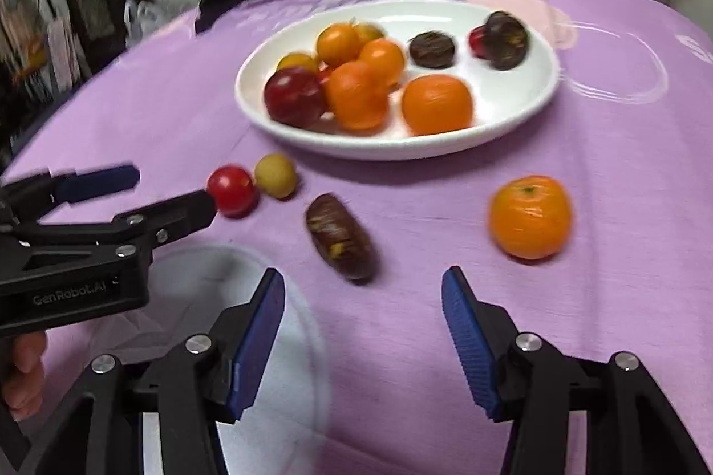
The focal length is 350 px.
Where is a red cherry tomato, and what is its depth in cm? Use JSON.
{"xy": [232, 188], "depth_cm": 18.9}
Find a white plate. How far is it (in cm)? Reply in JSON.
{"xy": [507, 98], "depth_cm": 23.8}
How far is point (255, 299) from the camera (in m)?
0.097
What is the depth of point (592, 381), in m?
0.063
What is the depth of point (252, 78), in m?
0.269
